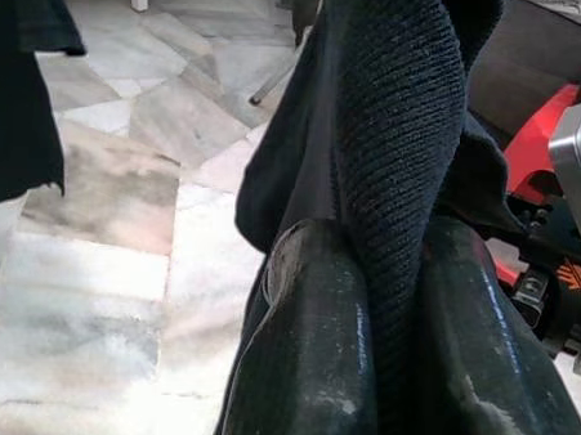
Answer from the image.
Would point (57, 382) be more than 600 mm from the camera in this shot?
Yes
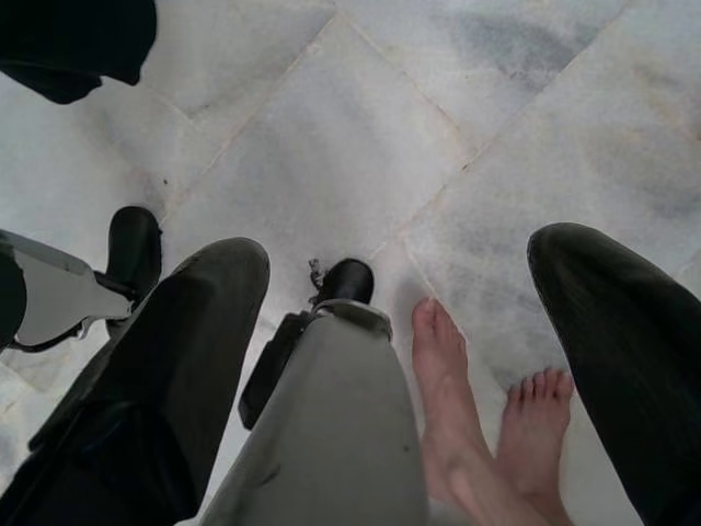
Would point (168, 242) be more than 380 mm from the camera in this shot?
Yes
